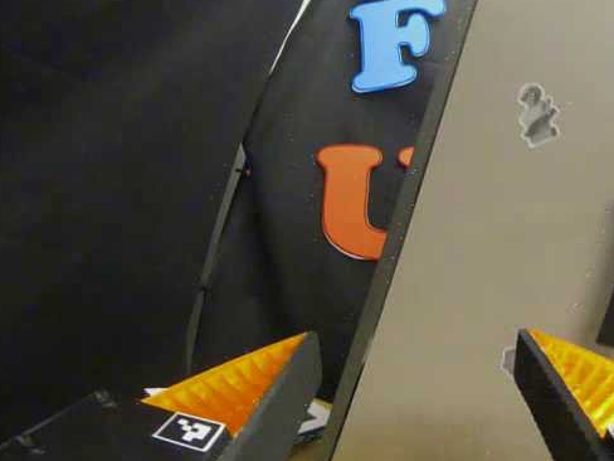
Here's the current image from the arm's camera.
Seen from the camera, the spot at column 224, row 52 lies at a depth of 76.6 centimeters.
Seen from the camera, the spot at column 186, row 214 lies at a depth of 84.6 centimeters.
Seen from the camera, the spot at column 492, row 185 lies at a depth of 29.1 centimeters.
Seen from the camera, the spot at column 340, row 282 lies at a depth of 88.4 centimeters.
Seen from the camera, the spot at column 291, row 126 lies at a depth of 92.0 centimeters.
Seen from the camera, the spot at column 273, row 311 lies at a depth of 92.3 centimeters.
